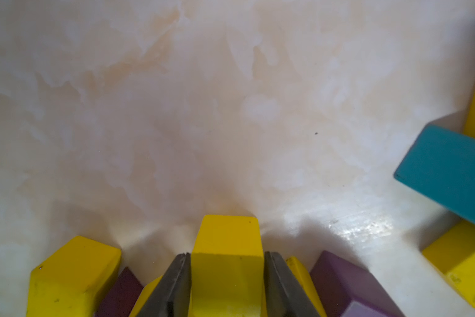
Viewed through the wrist-mounted camera, the yellow cube seen at [464, 252] is displaced vertically from the gripper's boresight by 4 mm up.
To bring the tool in line with the yellow cube seen at [464, 252], nudge it right.
The lateral and vertical move bringing the gripper in line with the yellow block seen at [72, 281] is 71 mm left and 6 mm down.
